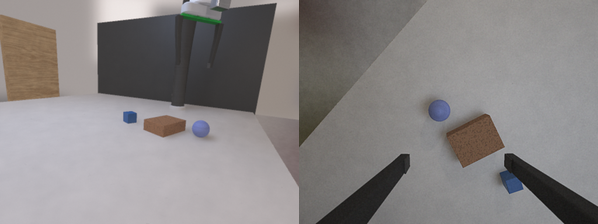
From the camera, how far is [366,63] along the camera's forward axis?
93.2cm

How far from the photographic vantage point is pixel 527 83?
34.0 centimetres

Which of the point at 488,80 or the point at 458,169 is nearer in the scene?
the point at 488,80

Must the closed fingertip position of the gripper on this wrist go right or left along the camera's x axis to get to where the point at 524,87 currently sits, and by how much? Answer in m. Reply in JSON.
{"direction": "right", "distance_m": 0.187}

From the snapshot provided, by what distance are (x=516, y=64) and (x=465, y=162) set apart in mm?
276

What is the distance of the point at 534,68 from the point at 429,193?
428mm

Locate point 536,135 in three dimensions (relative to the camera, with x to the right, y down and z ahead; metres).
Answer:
(0.235, 0.063, 0.355)

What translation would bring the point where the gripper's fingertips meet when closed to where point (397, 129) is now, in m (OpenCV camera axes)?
(-0.140, -0.004, 0.206)

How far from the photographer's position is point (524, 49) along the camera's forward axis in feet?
1.08

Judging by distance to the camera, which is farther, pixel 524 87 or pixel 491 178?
pixel 491 178

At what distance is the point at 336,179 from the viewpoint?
35.3 cm

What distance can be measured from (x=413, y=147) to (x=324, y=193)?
27.0 cm

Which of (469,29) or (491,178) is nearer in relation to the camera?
(469,29)

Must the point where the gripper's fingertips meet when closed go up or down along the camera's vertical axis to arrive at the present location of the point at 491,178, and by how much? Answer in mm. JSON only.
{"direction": "down", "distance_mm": 132}

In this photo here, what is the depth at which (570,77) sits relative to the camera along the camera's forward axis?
1.120 ft

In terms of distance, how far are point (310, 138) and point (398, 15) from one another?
92.0 centimetres

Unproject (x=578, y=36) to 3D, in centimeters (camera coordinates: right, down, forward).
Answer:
(32.4, -18.8, 33.1)

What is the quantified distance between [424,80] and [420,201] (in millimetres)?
327

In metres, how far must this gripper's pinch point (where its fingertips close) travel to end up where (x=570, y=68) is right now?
0.40

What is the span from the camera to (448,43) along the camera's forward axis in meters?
0.32

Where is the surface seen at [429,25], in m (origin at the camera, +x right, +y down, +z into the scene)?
(-0.045, -0.207, 0.319)

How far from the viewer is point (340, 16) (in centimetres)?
89.6

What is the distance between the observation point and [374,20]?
35.60 inches

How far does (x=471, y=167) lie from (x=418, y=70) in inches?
11.43

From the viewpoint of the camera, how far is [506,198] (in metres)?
0.37
